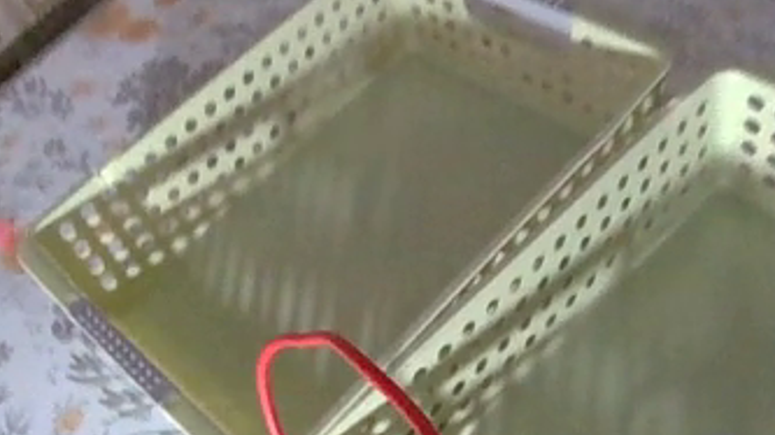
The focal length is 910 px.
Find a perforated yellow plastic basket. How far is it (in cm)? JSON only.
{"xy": [338, 177], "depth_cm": 55.7}
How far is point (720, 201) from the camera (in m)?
0.48
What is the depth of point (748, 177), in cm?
47.3
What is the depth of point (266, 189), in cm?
56.4
